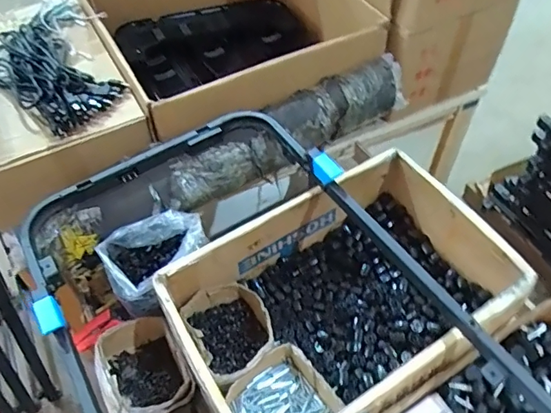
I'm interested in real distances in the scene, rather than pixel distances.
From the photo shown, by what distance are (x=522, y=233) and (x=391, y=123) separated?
30.59 inches

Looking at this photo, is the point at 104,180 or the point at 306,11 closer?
the point at 104,180

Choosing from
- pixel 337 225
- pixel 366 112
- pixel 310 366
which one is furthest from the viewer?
pixel 366 112

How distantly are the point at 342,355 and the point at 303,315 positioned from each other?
0.10 m

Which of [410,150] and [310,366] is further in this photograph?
[410,150]

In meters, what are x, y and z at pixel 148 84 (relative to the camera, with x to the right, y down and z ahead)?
(-0.323, -0.310, 1.224)

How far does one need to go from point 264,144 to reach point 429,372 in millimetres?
502

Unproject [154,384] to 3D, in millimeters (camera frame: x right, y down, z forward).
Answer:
(-216, 317, 855)

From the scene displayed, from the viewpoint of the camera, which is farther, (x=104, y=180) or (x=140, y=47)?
(x=140, y=47)

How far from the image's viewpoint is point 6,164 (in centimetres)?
85.4

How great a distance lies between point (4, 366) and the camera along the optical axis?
1.19m

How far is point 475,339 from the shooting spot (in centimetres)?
65.6

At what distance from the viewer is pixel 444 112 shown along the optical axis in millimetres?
1326

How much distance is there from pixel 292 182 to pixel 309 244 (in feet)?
1.10

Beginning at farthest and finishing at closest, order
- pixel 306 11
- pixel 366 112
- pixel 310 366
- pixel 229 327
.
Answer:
1. pixel 306 11
2. pixel 366 112
3. pixel 229 327
4. pixel 310 366

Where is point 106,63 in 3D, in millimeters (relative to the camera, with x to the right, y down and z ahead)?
(-366, -309, 1037)

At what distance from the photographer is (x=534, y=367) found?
788 mm

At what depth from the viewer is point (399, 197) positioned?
956 mm

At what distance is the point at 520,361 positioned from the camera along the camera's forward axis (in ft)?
2.62

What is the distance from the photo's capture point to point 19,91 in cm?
96.6

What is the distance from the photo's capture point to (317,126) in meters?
0.97

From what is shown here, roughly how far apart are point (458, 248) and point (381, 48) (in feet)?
1.63

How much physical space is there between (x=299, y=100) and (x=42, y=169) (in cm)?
51.4
